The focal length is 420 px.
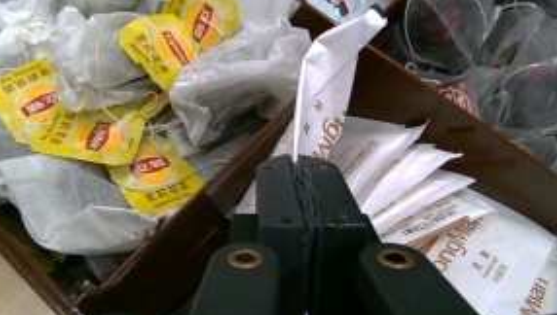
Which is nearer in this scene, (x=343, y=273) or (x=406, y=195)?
(x=343, y=273)

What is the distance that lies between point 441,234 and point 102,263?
11.1 cm

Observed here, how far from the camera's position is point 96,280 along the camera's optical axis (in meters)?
0.133

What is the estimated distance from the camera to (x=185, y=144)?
15.3 cm

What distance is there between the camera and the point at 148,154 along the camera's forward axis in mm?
146

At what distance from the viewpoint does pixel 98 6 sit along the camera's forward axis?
0.149 m

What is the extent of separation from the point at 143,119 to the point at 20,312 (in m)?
0.082

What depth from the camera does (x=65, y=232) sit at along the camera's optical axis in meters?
0.111

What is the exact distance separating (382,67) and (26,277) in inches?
5.11

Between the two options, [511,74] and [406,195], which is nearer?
[406,195]

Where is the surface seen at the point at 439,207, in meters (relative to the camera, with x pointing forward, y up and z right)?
(0.146, -0.017, 0.054)

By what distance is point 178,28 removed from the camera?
0.158 metres

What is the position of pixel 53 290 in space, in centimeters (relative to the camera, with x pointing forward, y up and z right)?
(9.4, -3.1, -5.2)

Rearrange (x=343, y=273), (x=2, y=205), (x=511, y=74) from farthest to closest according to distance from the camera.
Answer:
(x=511, y=74) → (x=2, y=205) → (x=343, y=273)

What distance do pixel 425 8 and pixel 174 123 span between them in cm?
10.5

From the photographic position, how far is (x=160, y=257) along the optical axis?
4.74 inches

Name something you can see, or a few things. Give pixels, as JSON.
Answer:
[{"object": "white sachet", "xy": [332, 82]}]

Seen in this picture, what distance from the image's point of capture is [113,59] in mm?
139
